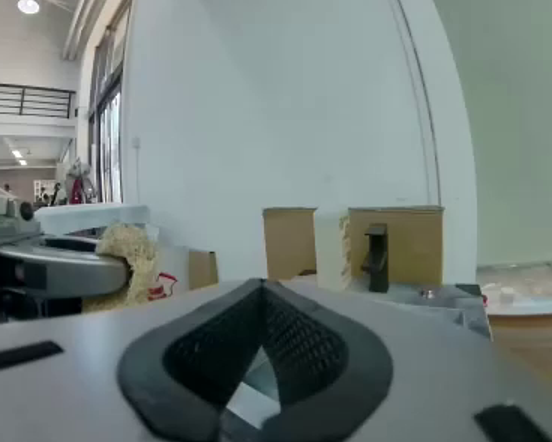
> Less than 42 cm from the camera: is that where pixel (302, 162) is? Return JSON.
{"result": false}
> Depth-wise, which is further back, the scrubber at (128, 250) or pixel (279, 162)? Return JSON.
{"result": "pixel (279, 162)"}
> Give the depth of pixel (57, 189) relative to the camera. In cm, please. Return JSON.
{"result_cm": 390.8}
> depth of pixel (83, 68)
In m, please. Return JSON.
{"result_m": 3.575}
